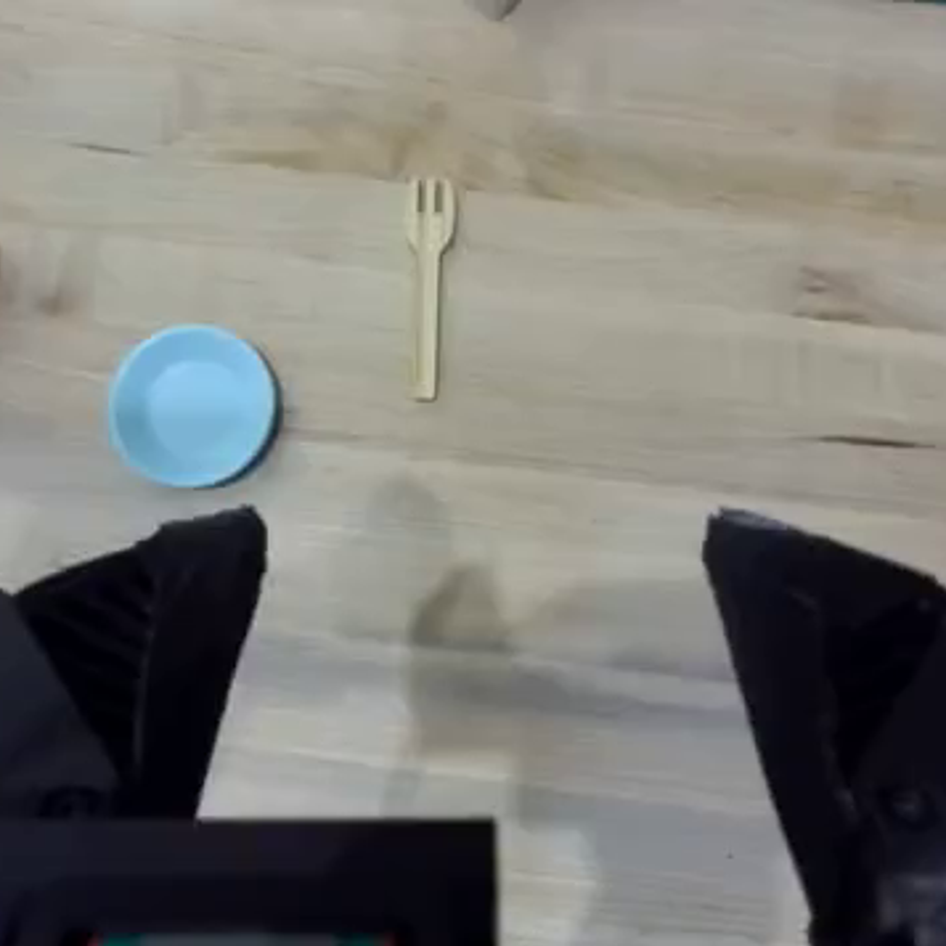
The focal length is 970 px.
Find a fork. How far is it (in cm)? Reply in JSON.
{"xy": [430, 215], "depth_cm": 47.7}
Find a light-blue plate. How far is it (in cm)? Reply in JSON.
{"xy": [194, 393], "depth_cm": 46.4}
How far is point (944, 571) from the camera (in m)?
0.455
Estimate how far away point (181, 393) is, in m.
0.464
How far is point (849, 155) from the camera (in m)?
0.484
